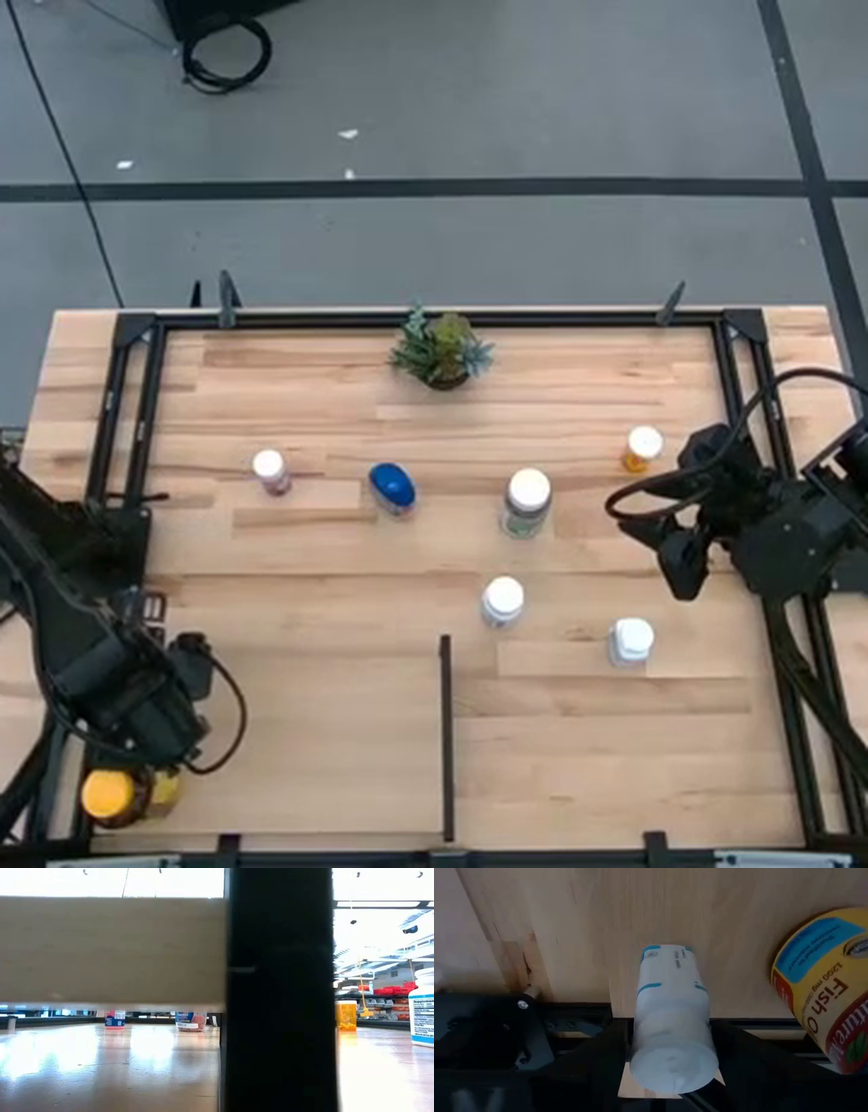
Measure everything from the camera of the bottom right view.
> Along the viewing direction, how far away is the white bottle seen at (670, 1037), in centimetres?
8.8
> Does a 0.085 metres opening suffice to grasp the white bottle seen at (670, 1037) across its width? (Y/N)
Y
